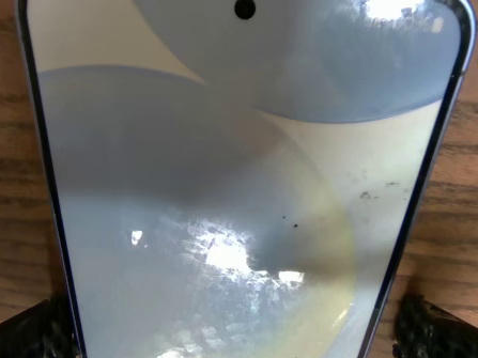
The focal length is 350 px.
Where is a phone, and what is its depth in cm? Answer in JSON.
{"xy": [242, 115], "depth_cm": 6.8}
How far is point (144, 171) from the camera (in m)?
0.073
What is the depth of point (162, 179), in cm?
7.4
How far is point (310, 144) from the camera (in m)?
0.070
